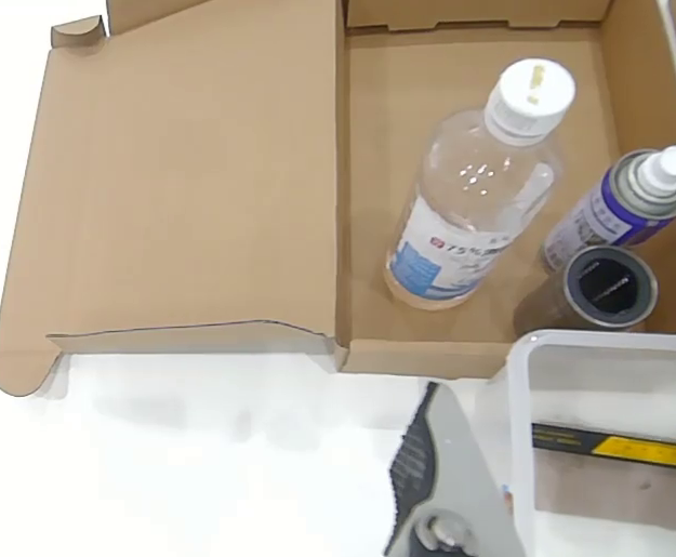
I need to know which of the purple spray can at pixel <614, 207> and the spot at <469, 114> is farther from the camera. The purple spray can at pixel <614, 207> is further away.
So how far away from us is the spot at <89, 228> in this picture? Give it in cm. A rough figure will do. It's about 40 centimetres away.
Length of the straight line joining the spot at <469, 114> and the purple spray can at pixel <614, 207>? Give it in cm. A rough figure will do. They're about 12 centimetres apart.
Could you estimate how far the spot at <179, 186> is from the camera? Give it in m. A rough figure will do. Estimated at 0.40 metres.
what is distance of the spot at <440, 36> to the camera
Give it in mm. The depth is 502 millimetres.
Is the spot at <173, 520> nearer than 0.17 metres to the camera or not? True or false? False.
